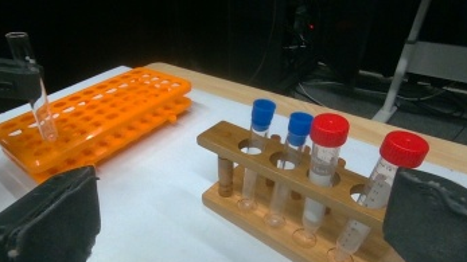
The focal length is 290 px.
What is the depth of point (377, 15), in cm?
173.0
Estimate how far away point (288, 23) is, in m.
1.744
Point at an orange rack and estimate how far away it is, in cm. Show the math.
Position in the image: (106, 114)
Edges: (11, 158), (189, 86)
Span in pixels = sqrt((189 - 11)^2 + (158 - 86)^2) = 192 px
True span: about 23.9 cm
Depth = focal length * true span / span in pixels = 290 * 23.9 / 192 = 36.1 cm
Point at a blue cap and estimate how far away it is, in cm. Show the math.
Position in the image: (264, 105)
Edges: (263, 100), (263, 131)
Span in pixels = 131 - 100 = 31 px
True span: about 2.2 cm
Depth = focal length * true span / span in pixels = 290 * 2.2 / 31 = 20.6 cm
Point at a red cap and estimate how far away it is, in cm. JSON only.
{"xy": [404, 148], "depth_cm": 14.9}
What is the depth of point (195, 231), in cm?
27.6
